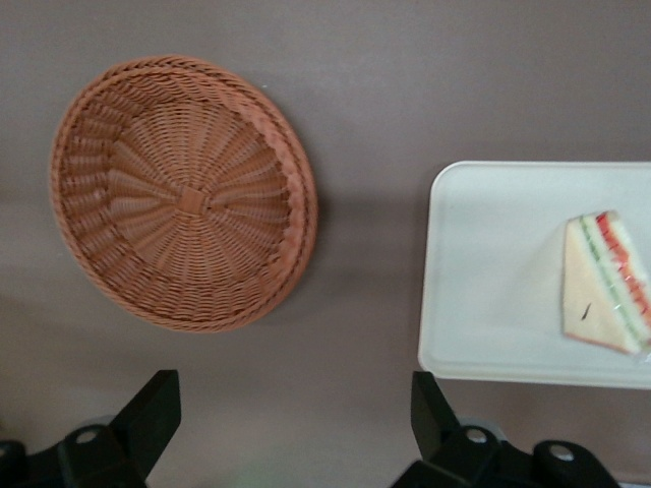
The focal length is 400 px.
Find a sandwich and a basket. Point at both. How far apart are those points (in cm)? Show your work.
Sandwich: pixel (605, 284), depth: about 38.5 cm
Basket: pixel (182, 192), depth: about 45.3 cm
Difference in the image plane: about 45.2 cm
Depth difference = 45.3 - 38.5 = 6.8 cm
Total distance = sqrt(difference in the image plane^2 + depth difference^2) = sqrt(45.2^2 + 6.8^2) = 45.7 cm
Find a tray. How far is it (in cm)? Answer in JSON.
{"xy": [478, 305], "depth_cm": 46.8}
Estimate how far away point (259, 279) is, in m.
0.459
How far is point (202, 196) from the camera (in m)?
0.451
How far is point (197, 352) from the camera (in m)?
0.529
